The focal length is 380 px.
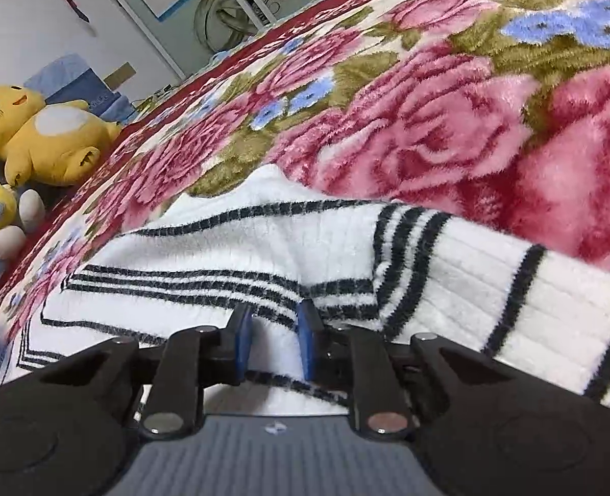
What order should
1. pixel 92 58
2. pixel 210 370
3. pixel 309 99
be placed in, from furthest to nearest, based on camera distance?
pixel 92 58, pixel 309 99, pixel 210 370

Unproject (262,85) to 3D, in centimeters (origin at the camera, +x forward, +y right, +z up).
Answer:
(48.5, -5.6, 22.1)

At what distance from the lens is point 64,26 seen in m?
1.586

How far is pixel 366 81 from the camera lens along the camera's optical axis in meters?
0.293

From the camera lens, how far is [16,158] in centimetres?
100.9

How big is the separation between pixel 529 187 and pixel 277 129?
24.8 cm

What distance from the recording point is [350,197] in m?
0.199

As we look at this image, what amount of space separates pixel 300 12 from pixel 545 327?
1.015 meters

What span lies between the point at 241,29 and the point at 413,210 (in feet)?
7.385

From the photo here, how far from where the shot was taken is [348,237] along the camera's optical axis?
155 mm

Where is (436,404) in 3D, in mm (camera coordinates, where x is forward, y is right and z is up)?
(67, 26, -31)

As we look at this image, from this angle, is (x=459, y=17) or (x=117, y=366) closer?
(x=117, y=366)

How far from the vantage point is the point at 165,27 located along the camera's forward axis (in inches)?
79.81

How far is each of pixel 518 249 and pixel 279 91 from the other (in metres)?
0.378

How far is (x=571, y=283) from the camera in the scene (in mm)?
85

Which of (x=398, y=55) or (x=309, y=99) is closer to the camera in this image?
(x=398, y=55)

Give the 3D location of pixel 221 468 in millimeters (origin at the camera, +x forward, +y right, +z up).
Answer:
(48, -12, -32)

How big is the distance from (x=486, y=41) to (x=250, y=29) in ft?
6.907

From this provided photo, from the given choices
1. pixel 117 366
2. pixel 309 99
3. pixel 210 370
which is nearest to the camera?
pixel 117 366

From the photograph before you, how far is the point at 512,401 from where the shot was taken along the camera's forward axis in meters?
0.059

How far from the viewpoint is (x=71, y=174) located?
111.4cm

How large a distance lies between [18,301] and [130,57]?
200.4cm

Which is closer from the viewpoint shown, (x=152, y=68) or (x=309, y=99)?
(x=309, y=99)
